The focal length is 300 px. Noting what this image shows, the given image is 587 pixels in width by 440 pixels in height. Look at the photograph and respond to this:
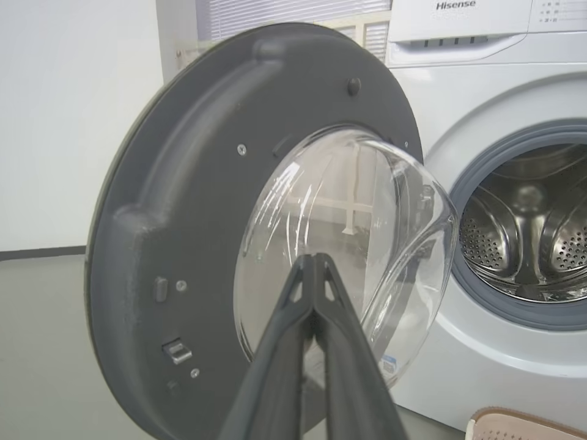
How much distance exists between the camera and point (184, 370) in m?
0.194

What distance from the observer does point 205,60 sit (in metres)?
0.193

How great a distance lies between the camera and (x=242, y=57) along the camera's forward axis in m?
0.206

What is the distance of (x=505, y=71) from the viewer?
380 millimetres

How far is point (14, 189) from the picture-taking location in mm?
1119

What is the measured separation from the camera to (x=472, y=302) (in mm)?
508

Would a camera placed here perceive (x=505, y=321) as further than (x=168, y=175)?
Yes

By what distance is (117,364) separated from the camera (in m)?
0.173

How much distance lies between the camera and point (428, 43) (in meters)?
0.431

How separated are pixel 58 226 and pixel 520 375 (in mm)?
1515

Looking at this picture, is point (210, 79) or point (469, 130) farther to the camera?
point (469, 130)

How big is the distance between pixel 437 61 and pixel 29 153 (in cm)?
137.8

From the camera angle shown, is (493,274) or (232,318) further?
(493,274)

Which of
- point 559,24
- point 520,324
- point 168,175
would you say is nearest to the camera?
point 168,175

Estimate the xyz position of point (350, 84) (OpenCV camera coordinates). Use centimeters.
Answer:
(5.3, -12.5, 26.7)

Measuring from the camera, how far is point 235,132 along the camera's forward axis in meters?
0.201

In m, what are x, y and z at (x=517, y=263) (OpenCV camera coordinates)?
(0.388, 0.077, 0.483)

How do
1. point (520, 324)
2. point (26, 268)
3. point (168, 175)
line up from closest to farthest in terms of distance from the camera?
point (168, 175), point (520, 324), point (26, 268)

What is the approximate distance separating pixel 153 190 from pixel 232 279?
0.262ft

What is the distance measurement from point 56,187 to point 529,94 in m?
1.469

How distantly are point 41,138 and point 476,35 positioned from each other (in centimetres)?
139.8

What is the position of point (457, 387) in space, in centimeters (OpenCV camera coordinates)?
(31.3, 32.1, 54.4)

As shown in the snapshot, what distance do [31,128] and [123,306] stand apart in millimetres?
1323
